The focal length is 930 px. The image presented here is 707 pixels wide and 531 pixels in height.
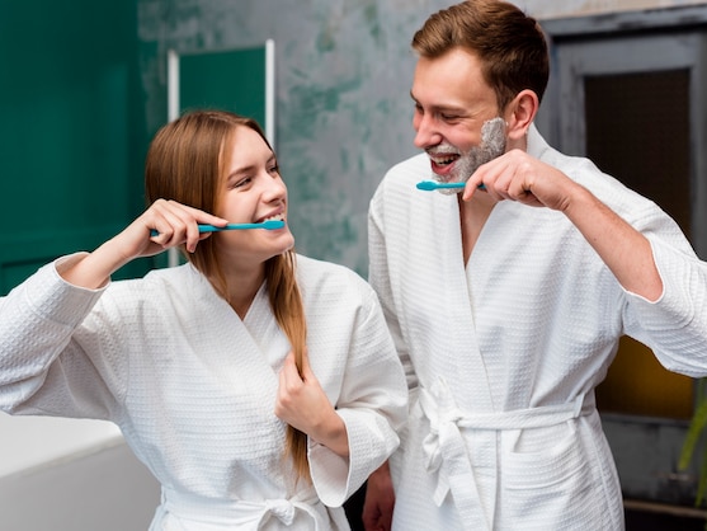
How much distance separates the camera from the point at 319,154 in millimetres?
3997

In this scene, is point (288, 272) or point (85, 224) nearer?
point (288, 272)

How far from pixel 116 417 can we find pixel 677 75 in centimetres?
264

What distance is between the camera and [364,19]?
3844 millimetres

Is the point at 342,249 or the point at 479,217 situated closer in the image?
the point at 479,217

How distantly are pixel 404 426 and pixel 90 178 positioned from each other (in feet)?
8.75

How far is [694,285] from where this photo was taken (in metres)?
1.26

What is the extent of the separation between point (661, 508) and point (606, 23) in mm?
1811

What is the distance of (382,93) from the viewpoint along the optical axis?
3.83 m

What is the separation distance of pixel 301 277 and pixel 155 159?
285mm

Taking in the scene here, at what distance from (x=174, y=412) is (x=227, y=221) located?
286 mm

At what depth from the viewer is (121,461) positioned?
78.5 inches

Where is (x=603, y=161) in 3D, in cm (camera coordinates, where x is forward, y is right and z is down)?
(349, 94, -39)

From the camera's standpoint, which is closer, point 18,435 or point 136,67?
point 18,435

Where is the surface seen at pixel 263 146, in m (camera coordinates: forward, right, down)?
(1.37, -0.13, -0.18)

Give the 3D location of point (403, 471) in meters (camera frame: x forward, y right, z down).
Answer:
(1.60, 0.09, 0.36)

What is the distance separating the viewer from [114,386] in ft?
4.29

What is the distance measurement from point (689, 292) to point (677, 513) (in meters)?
2.49

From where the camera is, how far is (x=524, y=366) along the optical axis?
1.51 m

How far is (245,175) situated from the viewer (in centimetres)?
135

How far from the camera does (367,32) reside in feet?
12.6

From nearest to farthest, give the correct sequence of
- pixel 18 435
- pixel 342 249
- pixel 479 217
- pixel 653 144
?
pixel 479 217, pixel 18 435, pixel 653 144, pixel 342 249

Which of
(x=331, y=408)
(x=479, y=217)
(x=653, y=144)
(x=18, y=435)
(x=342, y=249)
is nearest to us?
(x=331, y=408)
